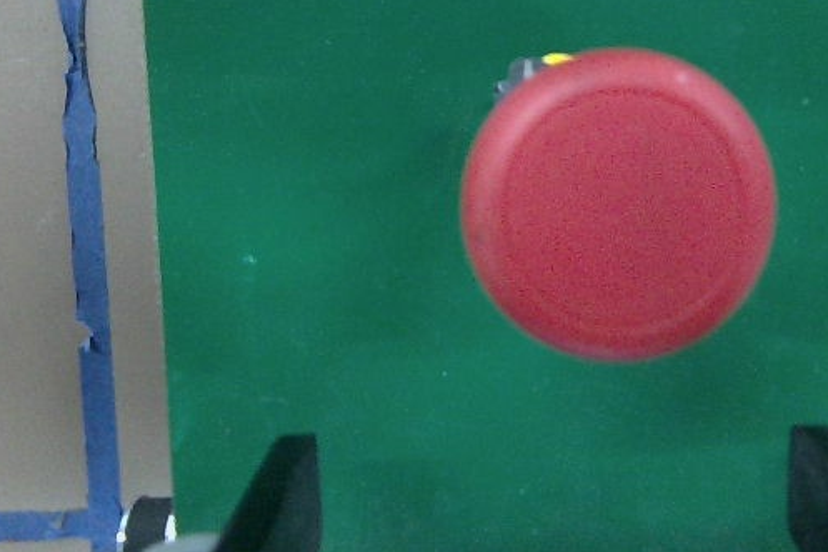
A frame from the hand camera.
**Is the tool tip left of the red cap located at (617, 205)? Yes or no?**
Yes

